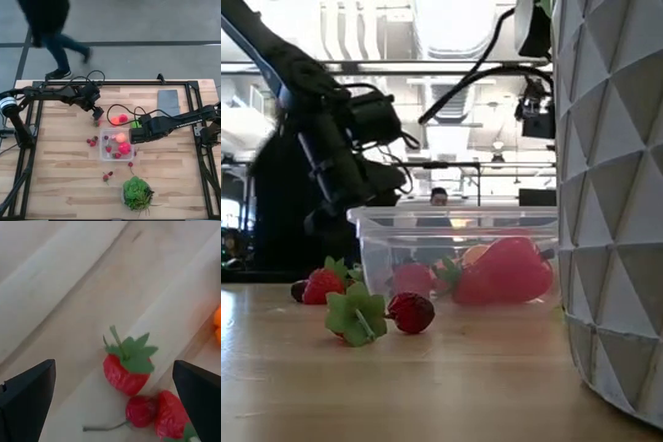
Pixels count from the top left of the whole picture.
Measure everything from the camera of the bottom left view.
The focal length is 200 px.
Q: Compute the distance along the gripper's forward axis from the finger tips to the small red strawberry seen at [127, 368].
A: 13 mm
